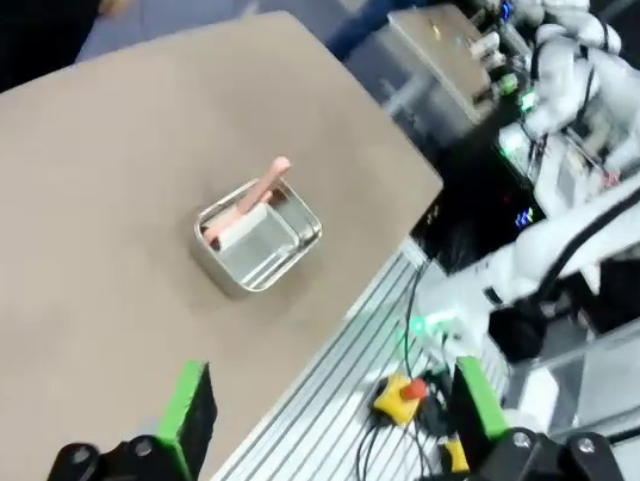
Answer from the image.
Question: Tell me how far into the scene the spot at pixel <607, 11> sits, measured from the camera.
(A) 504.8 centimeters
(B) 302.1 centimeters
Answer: (B) 302.1 centimeters

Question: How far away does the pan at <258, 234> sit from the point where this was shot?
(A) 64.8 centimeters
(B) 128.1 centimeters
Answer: (A) 64.8 centimeters

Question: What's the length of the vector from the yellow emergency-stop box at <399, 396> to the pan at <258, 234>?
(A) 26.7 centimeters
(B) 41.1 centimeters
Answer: (B) 41.1 centimeters

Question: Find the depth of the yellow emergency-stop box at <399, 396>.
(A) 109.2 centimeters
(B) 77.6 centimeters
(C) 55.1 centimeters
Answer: (B) 77.6 centimeters

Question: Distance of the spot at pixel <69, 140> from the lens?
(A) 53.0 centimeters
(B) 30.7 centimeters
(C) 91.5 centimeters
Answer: (A) 53.0 centimeters

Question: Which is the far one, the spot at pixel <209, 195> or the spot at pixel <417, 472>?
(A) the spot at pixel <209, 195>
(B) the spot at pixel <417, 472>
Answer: (B) the spot at pixel <417, 472>

